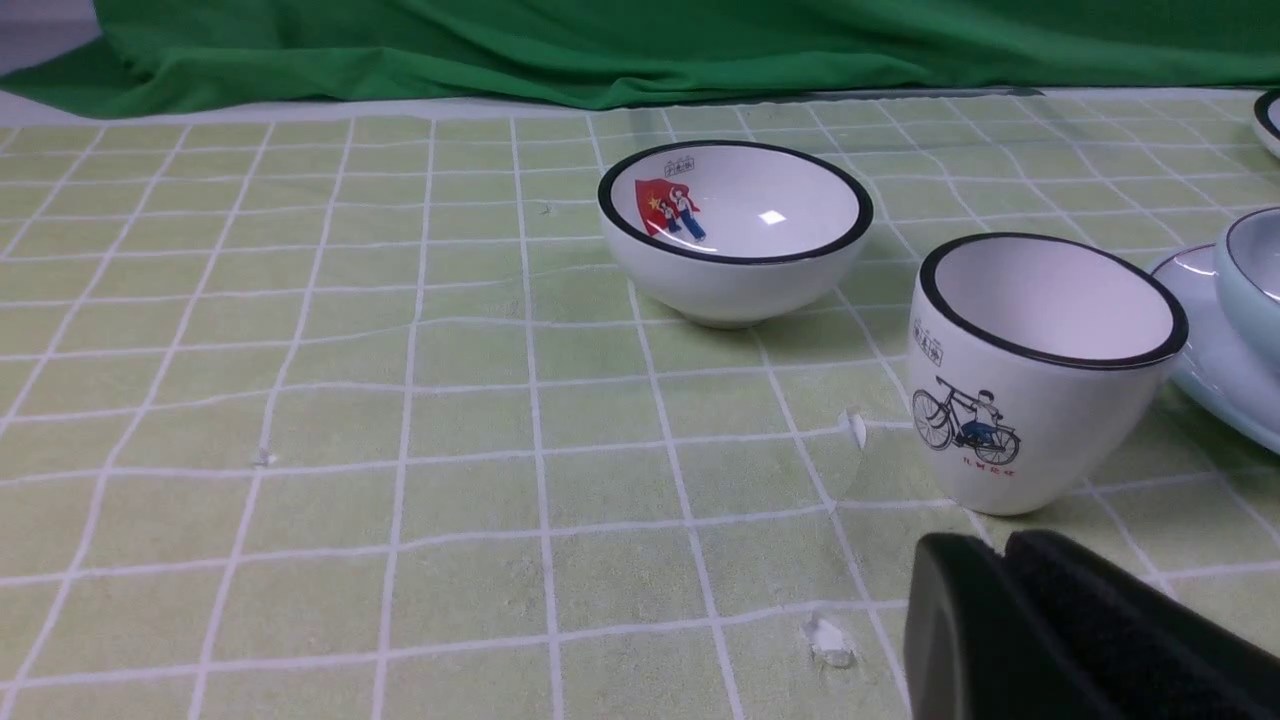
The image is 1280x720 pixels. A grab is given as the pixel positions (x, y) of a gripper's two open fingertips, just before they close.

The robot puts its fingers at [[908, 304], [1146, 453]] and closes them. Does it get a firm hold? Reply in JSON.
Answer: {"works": true}

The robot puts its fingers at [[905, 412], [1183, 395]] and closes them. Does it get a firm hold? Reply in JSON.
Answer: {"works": true}

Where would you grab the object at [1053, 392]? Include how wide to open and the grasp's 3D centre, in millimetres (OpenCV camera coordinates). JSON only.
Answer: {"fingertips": [[883, 326], [1176, 414]], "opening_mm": 90, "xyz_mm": [121, -1, 289]}

